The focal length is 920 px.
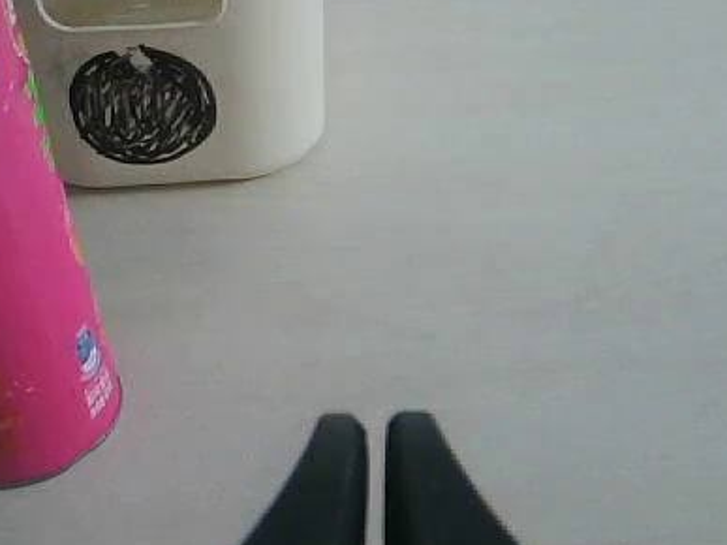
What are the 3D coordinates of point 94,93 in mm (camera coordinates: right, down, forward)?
(-124, -83, 430)

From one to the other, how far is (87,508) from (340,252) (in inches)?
6.22

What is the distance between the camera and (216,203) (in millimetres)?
459

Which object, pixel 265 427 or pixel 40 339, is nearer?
pixel 40 339

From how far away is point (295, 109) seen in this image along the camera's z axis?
1.508ft

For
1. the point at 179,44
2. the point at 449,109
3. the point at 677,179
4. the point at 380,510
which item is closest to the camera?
the point at 380,510

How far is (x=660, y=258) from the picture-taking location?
0.41m

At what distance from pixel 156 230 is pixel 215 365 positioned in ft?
0.33

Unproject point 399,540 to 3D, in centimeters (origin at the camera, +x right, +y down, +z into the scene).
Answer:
(0.4, 2.6, 9.2)

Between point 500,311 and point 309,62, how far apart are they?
0.16 m

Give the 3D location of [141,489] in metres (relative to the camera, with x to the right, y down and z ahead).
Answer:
(-0.076, 0.075, 0.327)

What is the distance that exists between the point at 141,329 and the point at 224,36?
0.14 metres

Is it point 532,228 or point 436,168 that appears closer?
point 532,228

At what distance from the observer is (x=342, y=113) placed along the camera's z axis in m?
0.52

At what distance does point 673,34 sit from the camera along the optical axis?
58.1cm

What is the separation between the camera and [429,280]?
40.5cm

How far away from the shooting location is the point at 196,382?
0.36 meters

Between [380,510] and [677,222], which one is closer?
[380,510]

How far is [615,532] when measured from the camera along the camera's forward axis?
30.3 centimetres

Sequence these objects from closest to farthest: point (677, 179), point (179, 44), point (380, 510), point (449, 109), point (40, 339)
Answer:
point (380, 510) → point (40, 339) → point (179, 44) → point (677, 179) → point (449, 109)

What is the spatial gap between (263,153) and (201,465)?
7.19 inches

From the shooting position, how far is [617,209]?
44.0cm

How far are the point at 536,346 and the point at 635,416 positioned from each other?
48mm
